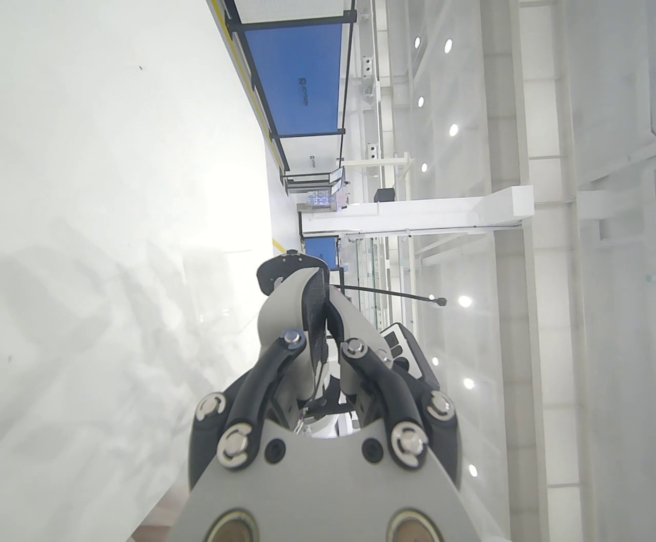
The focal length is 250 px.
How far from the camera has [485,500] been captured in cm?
405.8

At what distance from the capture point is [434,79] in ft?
15.052

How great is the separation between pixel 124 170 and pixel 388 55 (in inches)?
303.38

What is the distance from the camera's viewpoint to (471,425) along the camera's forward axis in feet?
14.228

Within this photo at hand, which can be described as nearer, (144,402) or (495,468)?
(144,402)

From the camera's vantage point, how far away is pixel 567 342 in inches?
123.89

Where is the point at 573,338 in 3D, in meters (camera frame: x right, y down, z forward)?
(3.457, 0.715, 3.141)

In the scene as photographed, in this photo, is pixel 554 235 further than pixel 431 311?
No

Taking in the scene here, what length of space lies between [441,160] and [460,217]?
1456 millimetres

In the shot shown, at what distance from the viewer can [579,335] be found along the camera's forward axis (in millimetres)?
3076

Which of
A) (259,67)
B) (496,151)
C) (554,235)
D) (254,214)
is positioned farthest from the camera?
(496,151)

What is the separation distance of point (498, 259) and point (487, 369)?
73.86 inches

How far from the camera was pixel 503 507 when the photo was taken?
3706 millimetres

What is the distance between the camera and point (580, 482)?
3035mm

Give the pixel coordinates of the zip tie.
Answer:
(389,294)

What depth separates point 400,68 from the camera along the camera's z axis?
5385 millimetres

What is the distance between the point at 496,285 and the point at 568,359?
132.9 centimetres

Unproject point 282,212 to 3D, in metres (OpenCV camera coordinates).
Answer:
(-0.616, -1.067, 3.333)
